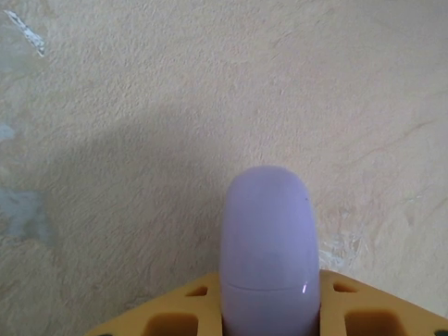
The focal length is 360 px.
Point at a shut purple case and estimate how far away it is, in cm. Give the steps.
Position in the image: (268, 263)
Endpoints: (219, 272), (318, 272)
Span in pixels = 318 - 219 = 99 px
True span ~ 1.9 cm
Depth = focal length * true span / span in pixels = 360 * 1.9 / 99 = 6.9 cm
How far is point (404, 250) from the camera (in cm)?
17.0
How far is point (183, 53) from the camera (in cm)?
11.4
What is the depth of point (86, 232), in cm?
9.0
